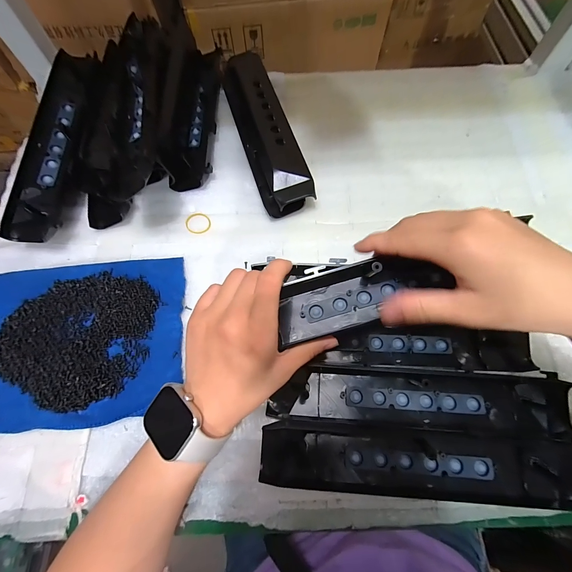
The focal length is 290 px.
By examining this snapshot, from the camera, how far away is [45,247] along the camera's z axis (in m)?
0.346

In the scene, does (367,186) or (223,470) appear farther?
(367,186)

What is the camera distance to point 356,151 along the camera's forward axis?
39.2cm

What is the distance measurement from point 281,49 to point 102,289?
874 mm

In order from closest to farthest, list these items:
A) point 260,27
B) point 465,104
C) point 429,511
1. point 429,511
2. point 465,104
3. point 260,27

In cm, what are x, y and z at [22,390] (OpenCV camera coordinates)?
(-25.4, 10.1, 28.2)

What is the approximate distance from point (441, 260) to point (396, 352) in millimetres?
135

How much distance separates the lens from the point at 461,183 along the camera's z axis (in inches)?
14.76

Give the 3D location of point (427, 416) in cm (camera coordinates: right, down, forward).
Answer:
(13.1, 12.1, 27.2)

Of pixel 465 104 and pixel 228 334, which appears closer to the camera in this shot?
pixel 228 334

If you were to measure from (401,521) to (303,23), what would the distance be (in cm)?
105.3

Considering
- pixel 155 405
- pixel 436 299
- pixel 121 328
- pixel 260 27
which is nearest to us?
pixel 436 299

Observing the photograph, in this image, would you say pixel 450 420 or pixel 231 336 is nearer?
pixel 231 336

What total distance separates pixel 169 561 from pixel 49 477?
0.890 metres

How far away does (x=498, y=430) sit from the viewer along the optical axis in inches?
10.53

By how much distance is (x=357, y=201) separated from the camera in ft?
1.193

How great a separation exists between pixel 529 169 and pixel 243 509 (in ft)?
1.684

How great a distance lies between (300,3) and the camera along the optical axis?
0.746 metres

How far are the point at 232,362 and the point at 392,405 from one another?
166 millimetres

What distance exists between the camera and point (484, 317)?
0.181 m

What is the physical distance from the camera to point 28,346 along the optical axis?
0.969 feet

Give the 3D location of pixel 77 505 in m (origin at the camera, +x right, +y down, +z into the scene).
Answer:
(-0.184, 0.193, 0.257)

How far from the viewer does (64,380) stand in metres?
0.276
